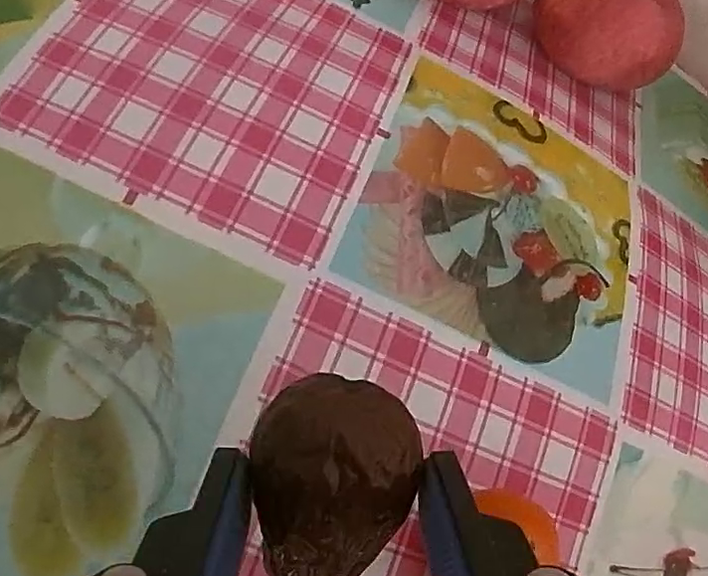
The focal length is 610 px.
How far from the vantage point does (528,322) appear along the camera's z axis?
0.679 feet

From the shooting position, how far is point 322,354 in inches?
7.08

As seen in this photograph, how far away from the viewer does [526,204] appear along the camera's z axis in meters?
0.228

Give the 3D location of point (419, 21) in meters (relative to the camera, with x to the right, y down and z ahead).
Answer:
(0.030, -0.120, 0.256)

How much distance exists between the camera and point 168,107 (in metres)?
0.192

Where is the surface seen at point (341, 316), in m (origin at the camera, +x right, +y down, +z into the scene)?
(-0.004, 0.009, 0.186)

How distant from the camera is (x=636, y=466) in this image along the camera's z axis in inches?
7.94

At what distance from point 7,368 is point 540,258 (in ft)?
0.598

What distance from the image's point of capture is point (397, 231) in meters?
0.202

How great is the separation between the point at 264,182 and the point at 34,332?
0.280ft

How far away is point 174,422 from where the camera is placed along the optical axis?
15.9cm

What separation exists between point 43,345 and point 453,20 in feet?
0.740

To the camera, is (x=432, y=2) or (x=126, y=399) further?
(x=432, y=2)

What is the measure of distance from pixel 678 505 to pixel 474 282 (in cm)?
12.1

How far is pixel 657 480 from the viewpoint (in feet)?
0.665

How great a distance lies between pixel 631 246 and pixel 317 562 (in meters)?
0.196

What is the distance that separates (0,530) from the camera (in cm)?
13.1

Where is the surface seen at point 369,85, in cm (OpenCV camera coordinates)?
(0.6, -7.7, 22.4)

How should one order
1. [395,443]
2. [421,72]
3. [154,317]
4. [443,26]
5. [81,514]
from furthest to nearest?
[443,26], [421,72], [154,317], [81,514], [395,443]

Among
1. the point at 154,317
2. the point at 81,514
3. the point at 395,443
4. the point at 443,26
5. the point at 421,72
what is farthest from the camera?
the point at 443,26

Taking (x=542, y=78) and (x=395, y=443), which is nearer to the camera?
(x=395, y=443)

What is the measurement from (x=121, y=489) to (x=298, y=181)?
11.0cm

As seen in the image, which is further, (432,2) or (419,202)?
(432,2)
